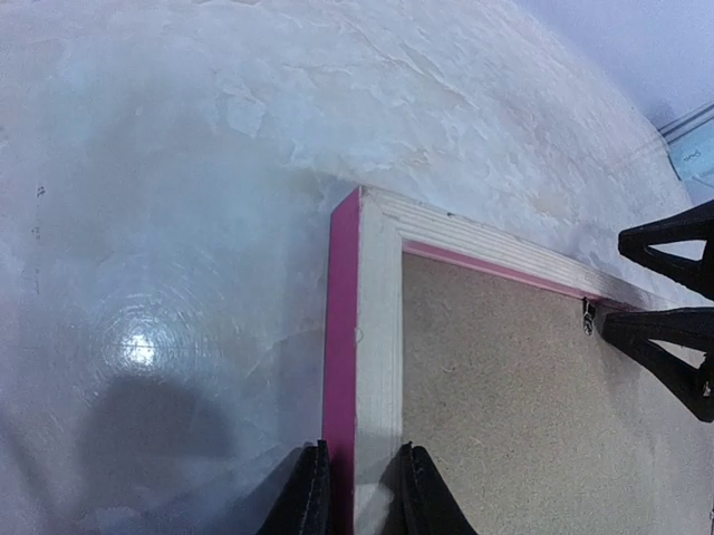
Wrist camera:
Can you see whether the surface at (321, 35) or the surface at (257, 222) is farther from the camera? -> the surface at (321, 35)
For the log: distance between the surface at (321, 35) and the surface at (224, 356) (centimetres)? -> 14.5 cm
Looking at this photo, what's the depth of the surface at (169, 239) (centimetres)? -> 10.0 cm
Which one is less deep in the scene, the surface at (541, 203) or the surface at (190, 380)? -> the surface at (190, 380)
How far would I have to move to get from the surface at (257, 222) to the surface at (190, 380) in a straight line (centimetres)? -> 5.0 cm
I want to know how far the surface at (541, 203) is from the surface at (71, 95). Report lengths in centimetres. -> 22.2 cm
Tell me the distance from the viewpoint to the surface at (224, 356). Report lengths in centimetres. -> 9.8 cm
